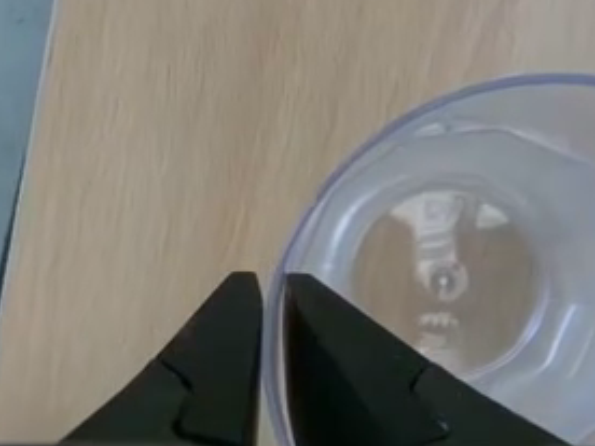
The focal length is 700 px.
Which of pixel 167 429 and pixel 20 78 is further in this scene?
pixel 20 78

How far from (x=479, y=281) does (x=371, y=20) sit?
0.221 ft

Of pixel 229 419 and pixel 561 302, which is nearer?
pixel 229 419

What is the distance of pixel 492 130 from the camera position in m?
0.167

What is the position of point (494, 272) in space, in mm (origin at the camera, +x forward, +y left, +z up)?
(169, -45, -11)

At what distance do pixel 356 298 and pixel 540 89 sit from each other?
0.065 m

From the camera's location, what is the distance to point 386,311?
0.171 metres

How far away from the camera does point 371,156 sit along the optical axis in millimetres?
171

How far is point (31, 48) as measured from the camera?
1107 millimetres

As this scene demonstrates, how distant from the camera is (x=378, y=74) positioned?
17.2cm

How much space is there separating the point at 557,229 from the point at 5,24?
1.140m

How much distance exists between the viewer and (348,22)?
0.563 ft

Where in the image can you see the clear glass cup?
(559, 279)

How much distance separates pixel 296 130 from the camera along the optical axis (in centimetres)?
17.4

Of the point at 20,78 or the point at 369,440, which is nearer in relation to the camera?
the point at 369,440

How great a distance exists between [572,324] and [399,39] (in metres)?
0.078

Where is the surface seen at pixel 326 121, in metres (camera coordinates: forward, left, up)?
(0.173, -0.007, 0.025)

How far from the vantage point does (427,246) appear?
170 mm
